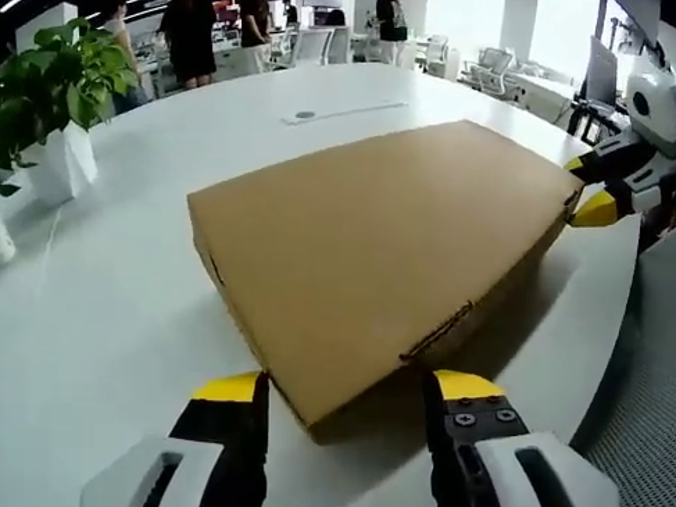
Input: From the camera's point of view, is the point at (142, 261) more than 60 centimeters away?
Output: No.
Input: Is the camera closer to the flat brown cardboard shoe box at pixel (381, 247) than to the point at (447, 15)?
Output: Yes.
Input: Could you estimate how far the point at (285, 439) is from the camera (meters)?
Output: Around 0.154 meters.
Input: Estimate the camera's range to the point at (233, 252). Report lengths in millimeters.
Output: Around 135 millimeters.
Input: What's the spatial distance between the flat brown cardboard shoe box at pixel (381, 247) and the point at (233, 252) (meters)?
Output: Around 0.071 meters.
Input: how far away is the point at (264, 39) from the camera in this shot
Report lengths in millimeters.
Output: Around 2231 millimeters.
